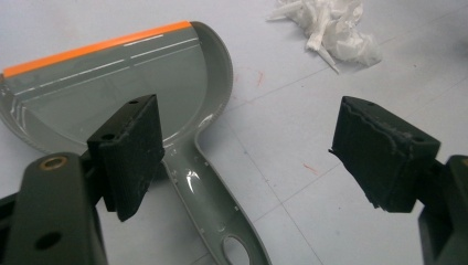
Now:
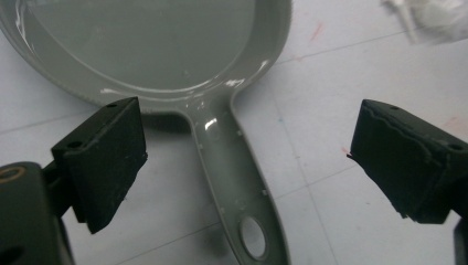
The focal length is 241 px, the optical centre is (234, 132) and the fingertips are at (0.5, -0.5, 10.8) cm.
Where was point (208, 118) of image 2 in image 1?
[180, 159]
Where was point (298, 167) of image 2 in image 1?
[269, 189]
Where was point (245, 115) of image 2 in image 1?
[214, 154]
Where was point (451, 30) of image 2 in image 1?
[362, 59]
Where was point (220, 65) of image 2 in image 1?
[186, 117]
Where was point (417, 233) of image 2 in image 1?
[390, 226]
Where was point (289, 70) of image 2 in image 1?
[244, 111]
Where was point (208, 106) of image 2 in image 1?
[179, 151]
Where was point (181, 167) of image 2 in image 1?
[165, 209]
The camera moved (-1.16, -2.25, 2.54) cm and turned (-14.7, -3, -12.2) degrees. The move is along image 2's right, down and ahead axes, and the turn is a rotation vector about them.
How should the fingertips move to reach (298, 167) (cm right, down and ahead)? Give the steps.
In image 1: (269, 189)
Lens distortion: small
With the camera's turn undone = (269, 189) rotated by (14.7, 3, 12.2) degrees = (275, 134)
Parallax in y = 134 - 167 = -33 px
Pixels from centre = 134 - 132 = 2 px
Depth = (focal length * move down - pixels from centre * move ahead) / parallax = (241 * (-2.25) - 2 * 2.54) / (-33) = (-542.25 - 5.08) / (-33) = -547.33 / (-33) = 16.6 cm
Right of the camera = (x - centre x) * depth / focal length = (298 - 234) * 16.6 / 241 = 4.4 cm
Down from the camera = (y - centre y) * depth / focal length = (167 - 132) * 16.6 / 241 = 2.4 cm
Offset = (right, down, depth) - fingertips = (4.4, 2.4, 16.6) - (0.5, -0.5, 10.8) = (3.9, 2.9, 5.8) cm
Between the fingers? no
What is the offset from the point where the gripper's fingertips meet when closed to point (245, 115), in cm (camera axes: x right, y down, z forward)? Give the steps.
In image 1: (214, 154)
Lens distortion: small
With the camera's turn undone = (214, 154) rotated by (14.7, 3, 12.2) degrees = (229, 89)
Parallax in y = 89 - 115 = -26 px
Pixels from centre = 89 - 132 = -43 px
Depth = (focal length * move down - pixels from centre * move ahead) / parallax = (241 * (-2.25) - (-43) * 2.54) / (-26) = (-542.25 - (-109.22)) / (-26) = -433.03 / (-26) = 16.7 cm
Right of the camera = (x - centre x) * depth / focal length = (245 - 234) * 16.7 / 241 = 0.8 cm
Down from the camera = (y - centre y) * depth / focal length = (115 - 132) * 16.7 / 241 = -1.2 cm
Offset = (right, down, depth) - fingertips = (0.8, -1.2, 16.7) - (0.5, -0.5, 10.8) = (0.3, -0.7, 5.9) cm
Between the fingers? no
